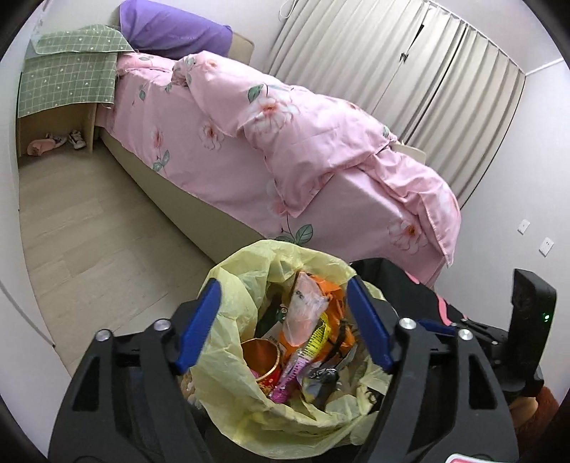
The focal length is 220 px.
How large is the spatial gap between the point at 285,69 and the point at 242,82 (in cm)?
217.3

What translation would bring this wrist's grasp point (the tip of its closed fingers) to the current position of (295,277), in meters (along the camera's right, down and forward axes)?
(0.017, 0.029, 0.144)

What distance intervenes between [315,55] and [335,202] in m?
2.297

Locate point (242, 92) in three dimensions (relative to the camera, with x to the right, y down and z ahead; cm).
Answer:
(-9.6, -32.0, 44.1)

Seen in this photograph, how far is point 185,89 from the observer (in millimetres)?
584

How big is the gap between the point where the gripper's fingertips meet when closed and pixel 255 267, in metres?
0.105

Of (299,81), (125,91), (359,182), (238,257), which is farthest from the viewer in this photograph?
(299,81)

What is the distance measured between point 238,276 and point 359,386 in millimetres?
191

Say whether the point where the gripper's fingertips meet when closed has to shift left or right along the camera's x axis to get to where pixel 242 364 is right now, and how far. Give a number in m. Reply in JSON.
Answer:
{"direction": "left", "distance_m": 0.032}

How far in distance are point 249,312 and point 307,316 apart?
7.6 centimetres

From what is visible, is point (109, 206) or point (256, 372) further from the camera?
point (109, 206)

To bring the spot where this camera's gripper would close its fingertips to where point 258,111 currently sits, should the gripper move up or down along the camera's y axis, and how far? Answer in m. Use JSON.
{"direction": "up", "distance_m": 0.282}

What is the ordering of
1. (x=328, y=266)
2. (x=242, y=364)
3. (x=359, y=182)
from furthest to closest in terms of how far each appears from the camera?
(x=359, y=182) → (x=328, y=266) → (x=242, y=364)

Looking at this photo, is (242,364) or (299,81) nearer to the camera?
(242,364)

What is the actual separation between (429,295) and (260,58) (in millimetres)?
2786

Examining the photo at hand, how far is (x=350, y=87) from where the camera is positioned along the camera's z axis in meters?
1.865

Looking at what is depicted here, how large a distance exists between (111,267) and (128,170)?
56.9cm

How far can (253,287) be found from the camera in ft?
0.725

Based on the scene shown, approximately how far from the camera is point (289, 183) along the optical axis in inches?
18.41

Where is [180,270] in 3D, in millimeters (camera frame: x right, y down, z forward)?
(-377, 158, 738)

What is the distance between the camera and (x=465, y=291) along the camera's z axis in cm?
107.1

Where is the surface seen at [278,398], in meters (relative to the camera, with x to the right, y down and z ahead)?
(-0.005, 0.180, 0.179)

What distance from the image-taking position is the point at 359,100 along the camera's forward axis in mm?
1884

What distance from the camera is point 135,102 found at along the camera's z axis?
2.360ft

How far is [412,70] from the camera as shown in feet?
4.842

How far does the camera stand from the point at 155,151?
0.743m
